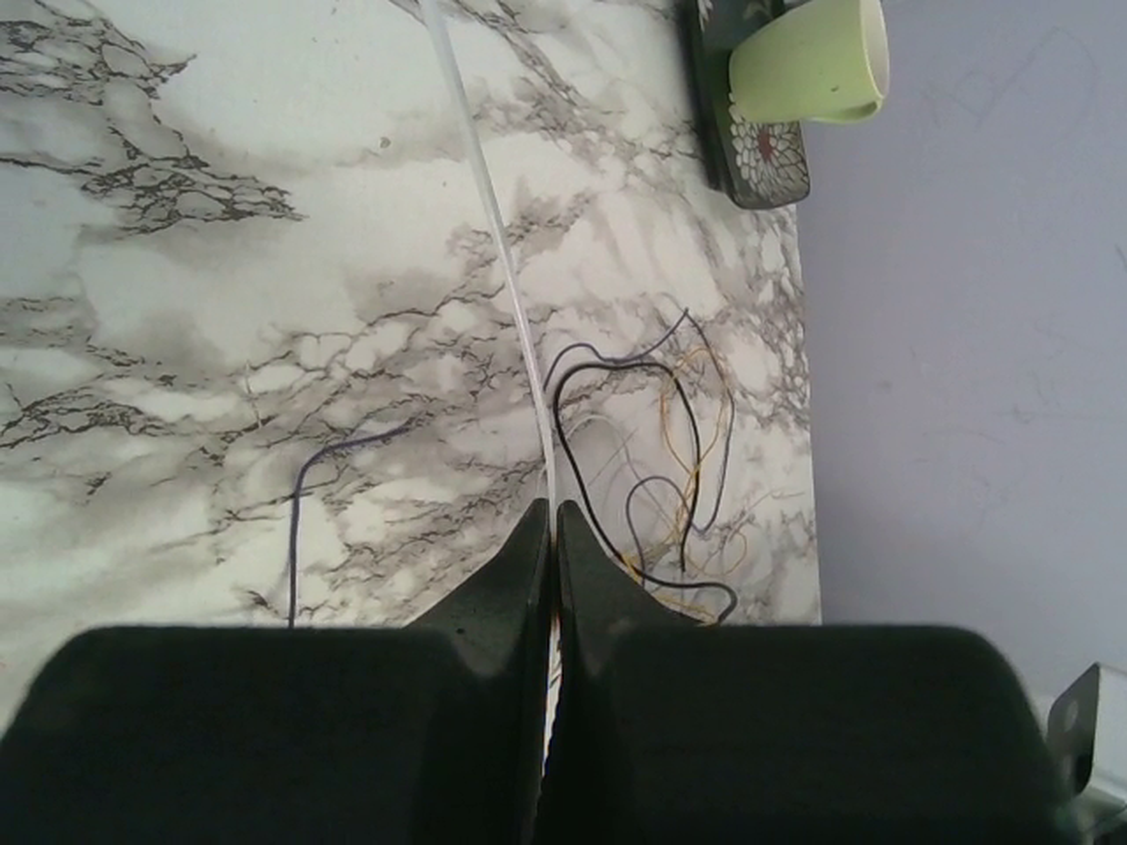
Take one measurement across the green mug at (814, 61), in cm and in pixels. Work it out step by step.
Actual size ≈ 11.9 cm
Opposite edges: (731, 61), (888, 61)
Size in the image = 888 − 731 = 157 px
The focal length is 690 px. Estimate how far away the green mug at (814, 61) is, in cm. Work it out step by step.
Depth = focal length × actual size ÷ size in the image = 690 × 11.9 ÷ 157 = 52.3 cm
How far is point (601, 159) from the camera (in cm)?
41.0
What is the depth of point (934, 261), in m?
0.69
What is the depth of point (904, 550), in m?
0.73
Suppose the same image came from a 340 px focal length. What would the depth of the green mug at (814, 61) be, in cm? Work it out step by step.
Depth = focal length × actual size ÷ size in the image = 340 × 11.9 ÷ 157 = 25.8 cm
